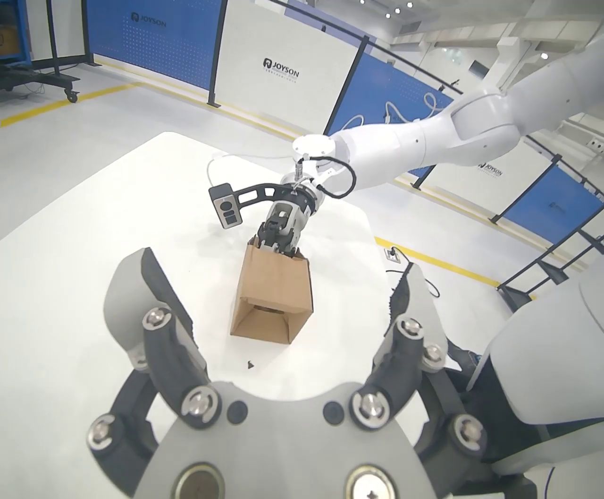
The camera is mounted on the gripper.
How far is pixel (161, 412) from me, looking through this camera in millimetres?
200
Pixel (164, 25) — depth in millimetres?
2175
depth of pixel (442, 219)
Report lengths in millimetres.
2648
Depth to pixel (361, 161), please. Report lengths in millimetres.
342
